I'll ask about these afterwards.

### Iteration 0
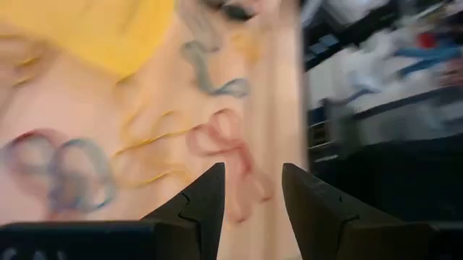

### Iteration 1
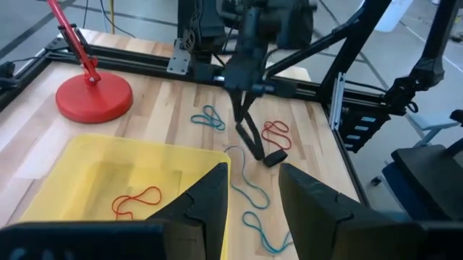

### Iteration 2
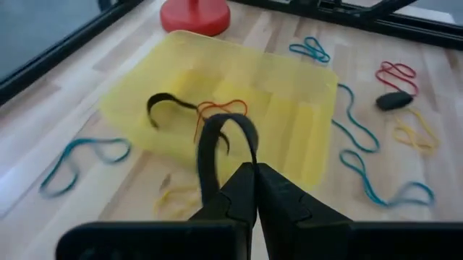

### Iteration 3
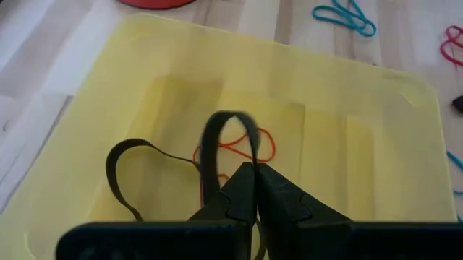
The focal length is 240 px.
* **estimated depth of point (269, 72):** 8.5 in
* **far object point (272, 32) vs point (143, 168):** point (272, 32)
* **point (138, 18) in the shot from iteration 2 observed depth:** 19.5 in
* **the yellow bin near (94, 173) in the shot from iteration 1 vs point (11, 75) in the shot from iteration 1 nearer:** the yellow bin near (94, 173) in the shot from iteration 1
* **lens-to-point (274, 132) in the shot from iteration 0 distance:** 14.9 in
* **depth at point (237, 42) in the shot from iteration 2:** 18.2 in
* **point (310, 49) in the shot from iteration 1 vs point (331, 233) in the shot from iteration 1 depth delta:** 19.9 in
